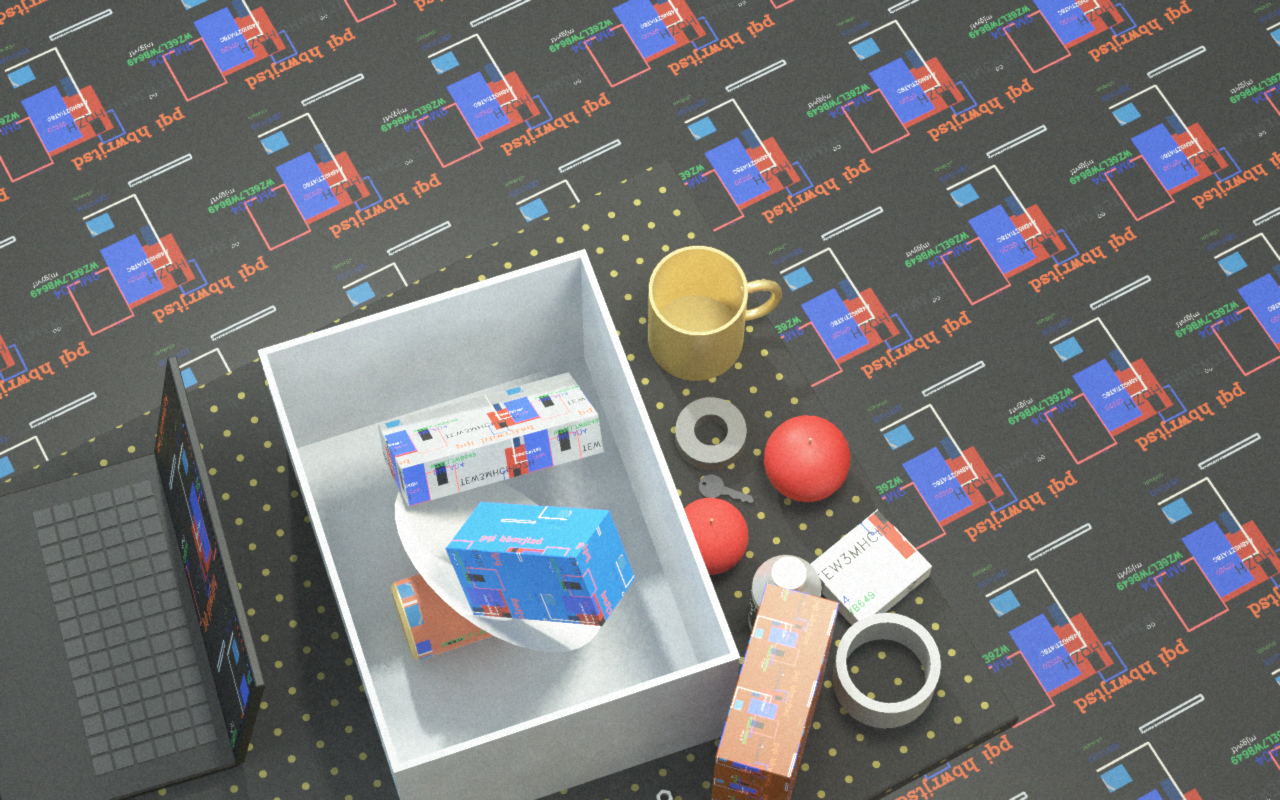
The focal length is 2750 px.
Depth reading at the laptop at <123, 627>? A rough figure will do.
251 centimetres.
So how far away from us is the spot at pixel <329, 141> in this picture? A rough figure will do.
375 centimetres.
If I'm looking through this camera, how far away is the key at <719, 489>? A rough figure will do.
257 centimetres.
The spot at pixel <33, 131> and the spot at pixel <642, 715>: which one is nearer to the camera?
The spot at pixel <642, 715>.
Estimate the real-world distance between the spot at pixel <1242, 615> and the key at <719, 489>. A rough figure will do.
116 centimetres.
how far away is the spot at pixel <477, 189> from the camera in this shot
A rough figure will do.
373 centimetres.
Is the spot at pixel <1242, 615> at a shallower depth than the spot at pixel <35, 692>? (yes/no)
No.
